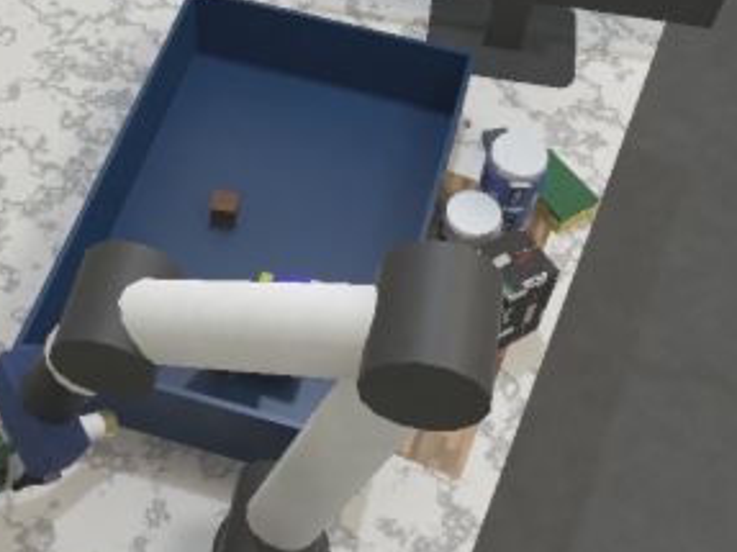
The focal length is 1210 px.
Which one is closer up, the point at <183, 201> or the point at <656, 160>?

point at <183, 201>

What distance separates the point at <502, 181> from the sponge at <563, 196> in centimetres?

16

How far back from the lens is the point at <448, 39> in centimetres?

177

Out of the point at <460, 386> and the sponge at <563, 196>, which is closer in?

point at <460, 386>

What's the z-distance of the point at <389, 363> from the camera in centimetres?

83

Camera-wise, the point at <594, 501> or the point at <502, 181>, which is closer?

point at <502, 181>

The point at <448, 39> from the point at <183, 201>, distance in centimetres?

48

